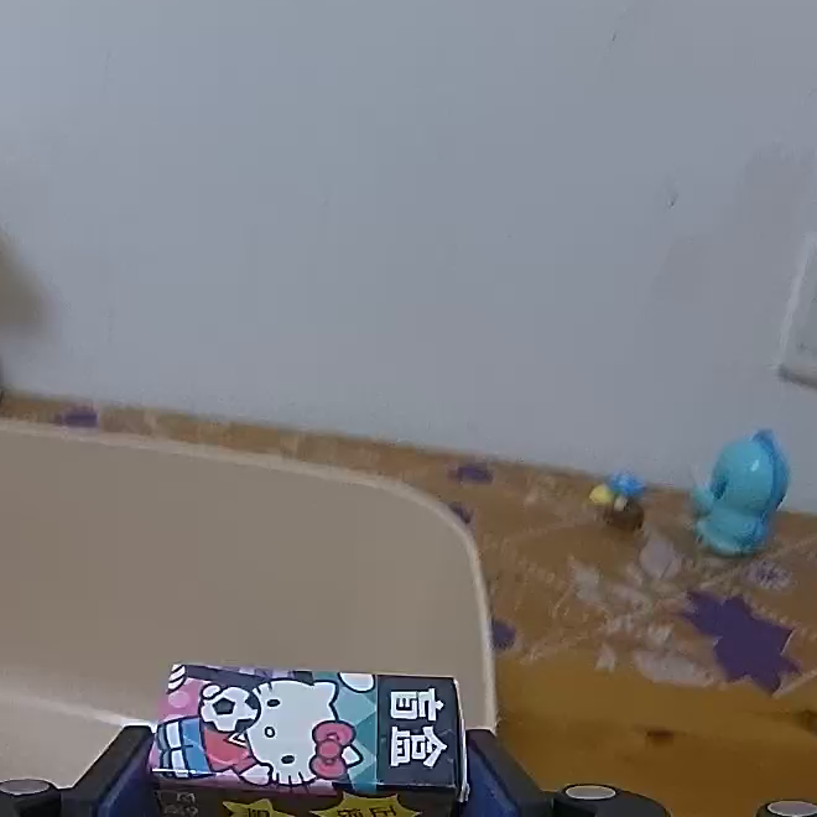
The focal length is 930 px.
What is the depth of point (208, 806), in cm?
12.9
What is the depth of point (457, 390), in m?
0.549
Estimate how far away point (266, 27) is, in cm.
45.5
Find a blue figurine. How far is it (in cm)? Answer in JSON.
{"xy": [747, 488], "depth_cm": 46.5}
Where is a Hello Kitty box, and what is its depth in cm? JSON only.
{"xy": [292, 755], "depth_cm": 12.9}
